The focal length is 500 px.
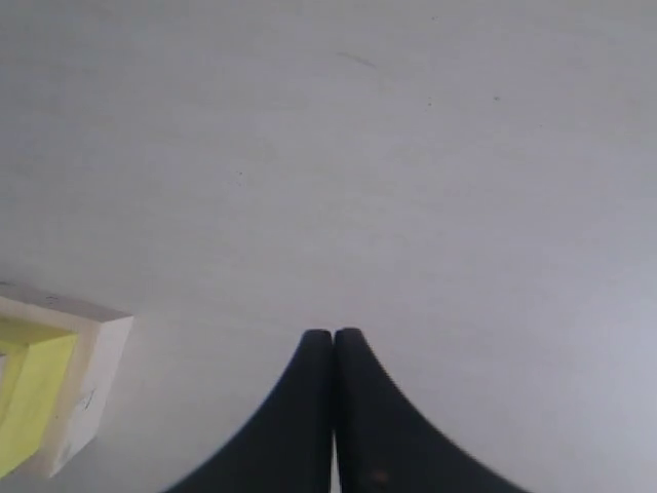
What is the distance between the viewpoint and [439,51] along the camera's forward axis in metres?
0.412

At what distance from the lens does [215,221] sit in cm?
36.6

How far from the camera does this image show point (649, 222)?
0.416 metres

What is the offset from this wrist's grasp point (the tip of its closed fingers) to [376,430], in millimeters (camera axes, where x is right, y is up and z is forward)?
(6, 3, -45)

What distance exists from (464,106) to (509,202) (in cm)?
8.5

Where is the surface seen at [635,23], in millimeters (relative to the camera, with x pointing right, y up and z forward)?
(268, 175, 442)

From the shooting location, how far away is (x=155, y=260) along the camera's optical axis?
0.357 m

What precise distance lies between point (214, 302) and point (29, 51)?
0.731ft

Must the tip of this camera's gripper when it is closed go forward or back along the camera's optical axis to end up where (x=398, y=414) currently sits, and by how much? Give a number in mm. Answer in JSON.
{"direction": "back", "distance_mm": 40}

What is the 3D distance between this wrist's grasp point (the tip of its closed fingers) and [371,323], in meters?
0.257

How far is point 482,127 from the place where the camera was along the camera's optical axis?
1.336 feet

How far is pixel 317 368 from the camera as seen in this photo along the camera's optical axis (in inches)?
3.77

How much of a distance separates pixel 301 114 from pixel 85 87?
0.156m

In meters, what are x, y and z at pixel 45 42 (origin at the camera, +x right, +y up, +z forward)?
(-0.202, 0.132, 0.368)

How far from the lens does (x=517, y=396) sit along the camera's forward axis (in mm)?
380

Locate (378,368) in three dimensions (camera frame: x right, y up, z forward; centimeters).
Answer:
(1.0, -2.7, 9.6)

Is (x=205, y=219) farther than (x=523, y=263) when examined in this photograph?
No

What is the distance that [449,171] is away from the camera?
1.304 ft

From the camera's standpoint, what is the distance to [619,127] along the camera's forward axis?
42.4cm

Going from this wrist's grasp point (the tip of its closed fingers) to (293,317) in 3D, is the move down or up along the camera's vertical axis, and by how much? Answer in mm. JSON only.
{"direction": "down", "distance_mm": 33}

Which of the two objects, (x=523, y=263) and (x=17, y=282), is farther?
(x=523, y=263)

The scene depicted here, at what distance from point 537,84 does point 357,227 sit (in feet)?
0.637

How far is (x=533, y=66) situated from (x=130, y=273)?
35.5cm

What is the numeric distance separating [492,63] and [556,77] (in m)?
0.057

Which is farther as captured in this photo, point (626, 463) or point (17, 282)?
point (626, 463)
